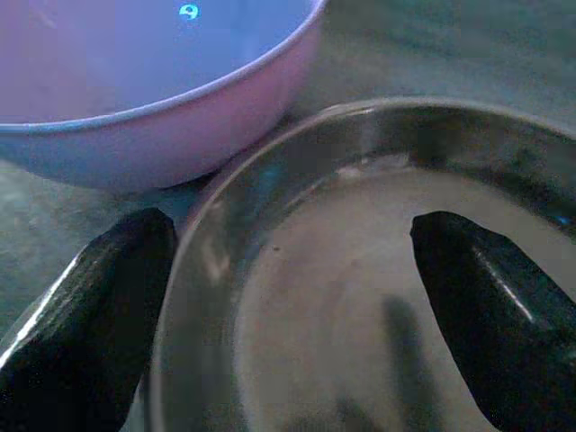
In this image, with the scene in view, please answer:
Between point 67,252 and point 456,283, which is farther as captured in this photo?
point 67,252

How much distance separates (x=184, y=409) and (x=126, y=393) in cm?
2.5

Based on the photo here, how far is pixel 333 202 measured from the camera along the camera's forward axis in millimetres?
139

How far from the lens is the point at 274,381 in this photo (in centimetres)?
10.4

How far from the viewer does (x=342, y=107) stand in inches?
5.39

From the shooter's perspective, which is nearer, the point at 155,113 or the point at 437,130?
the point at 155,113

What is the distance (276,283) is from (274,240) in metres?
0.02

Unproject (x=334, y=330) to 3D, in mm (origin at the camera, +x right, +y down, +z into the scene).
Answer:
(14, 37, 113)

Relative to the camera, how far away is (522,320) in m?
0.06

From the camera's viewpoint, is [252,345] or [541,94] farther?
[541,94]

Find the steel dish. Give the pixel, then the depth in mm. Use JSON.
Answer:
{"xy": [379, 271], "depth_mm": 123}

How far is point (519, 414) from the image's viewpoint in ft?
0.20

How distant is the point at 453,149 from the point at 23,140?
14.0 centimetres

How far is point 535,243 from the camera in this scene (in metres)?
0.13

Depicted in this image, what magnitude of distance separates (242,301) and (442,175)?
0.299ft

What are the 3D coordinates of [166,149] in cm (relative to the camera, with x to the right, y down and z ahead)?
(-3.6, -1.9, 10.6)

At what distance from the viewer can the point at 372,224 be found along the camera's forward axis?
0.13 metres

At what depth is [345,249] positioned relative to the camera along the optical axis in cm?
12.8
